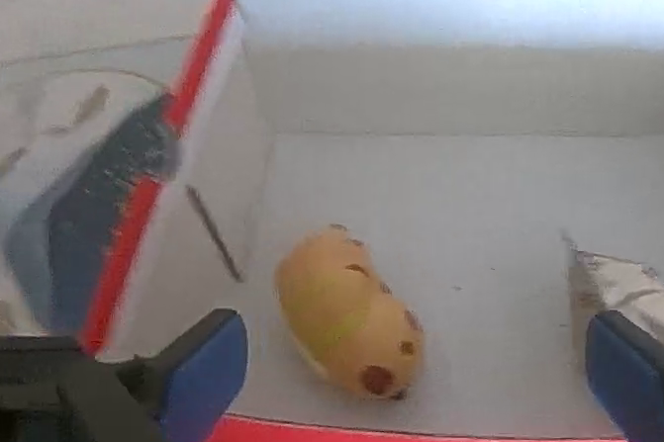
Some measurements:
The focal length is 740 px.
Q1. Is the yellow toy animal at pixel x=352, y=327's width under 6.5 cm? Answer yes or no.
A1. yes

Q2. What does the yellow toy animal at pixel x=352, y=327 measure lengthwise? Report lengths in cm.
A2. 7.7 cm

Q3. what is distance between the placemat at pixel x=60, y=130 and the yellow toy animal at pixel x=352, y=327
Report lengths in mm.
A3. 272 mm

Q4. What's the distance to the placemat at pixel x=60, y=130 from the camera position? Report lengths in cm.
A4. 44.1 cm

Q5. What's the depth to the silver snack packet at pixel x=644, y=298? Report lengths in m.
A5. 0.275 m

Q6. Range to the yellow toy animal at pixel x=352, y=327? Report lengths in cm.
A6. 28.5 cm

